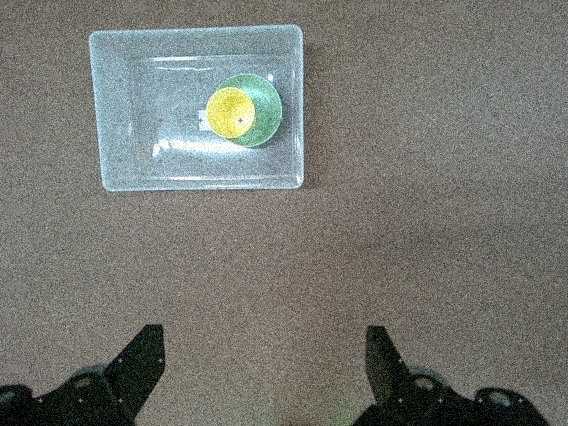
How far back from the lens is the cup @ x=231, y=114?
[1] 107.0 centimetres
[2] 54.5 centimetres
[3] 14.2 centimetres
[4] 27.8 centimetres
2
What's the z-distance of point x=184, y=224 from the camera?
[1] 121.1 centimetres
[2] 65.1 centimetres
2
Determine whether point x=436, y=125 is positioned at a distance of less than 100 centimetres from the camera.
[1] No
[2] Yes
2
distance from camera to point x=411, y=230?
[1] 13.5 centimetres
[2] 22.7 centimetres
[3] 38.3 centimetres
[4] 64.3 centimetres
4
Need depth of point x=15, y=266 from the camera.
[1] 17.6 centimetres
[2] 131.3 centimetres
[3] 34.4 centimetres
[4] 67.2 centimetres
4
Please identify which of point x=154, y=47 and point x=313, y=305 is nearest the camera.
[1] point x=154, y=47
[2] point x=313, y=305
1
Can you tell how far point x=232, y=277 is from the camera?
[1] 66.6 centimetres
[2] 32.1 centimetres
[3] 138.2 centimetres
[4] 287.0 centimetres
1
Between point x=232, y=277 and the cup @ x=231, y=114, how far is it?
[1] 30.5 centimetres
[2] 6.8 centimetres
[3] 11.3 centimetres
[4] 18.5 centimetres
1
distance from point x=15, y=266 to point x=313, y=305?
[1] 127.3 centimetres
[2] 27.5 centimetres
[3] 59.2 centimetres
3
